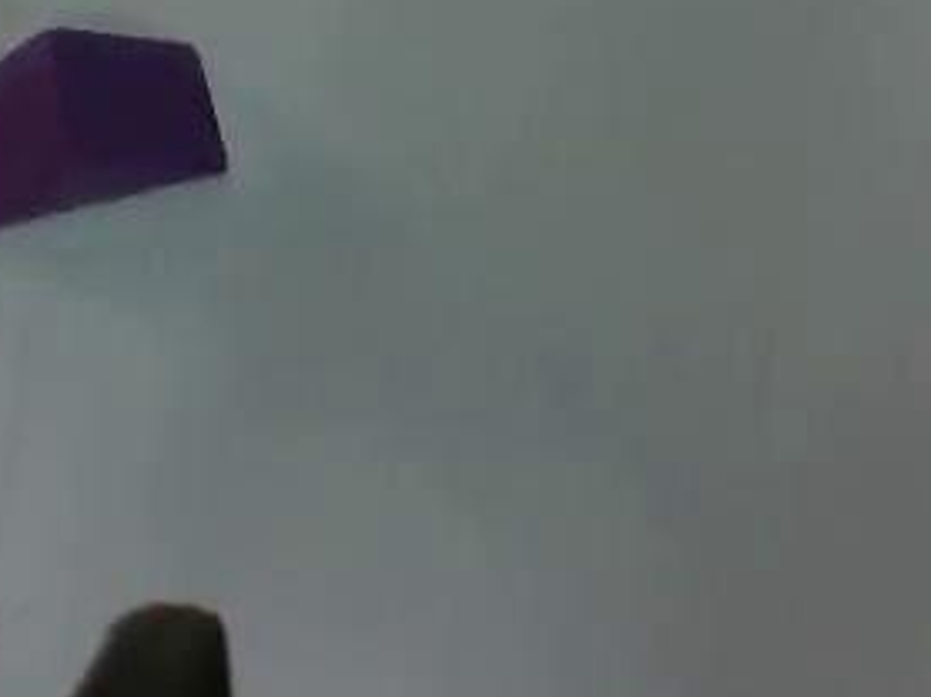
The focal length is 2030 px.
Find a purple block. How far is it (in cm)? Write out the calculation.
Pixel: (82, 115)
Edges: (50, 33), (90, 202)
Size in the image = √((90 - 50)² + (202 - 33)²) = 174 px
Real size ≈ 3.5 cm
Depth = focal length · real size / size in the image = 2030 · 3.5 / 174 = 40.8 cm
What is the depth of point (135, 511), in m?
0.40
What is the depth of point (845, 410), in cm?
41.6
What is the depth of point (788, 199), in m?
0.43
